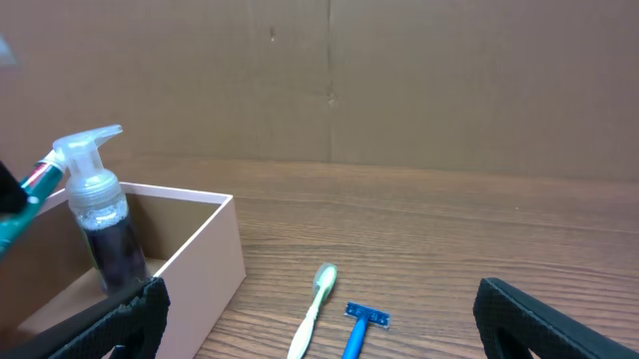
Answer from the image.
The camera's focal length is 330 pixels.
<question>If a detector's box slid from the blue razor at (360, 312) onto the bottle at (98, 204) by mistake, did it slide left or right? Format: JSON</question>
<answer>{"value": "left"}</answer>
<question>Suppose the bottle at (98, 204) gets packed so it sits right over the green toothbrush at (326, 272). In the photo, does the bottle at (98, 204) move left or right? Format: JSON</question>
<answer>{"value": "right"}</answer>
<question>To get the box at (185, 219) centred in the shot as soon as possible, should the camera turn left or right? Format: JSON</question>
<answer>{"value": "left"}</answer>
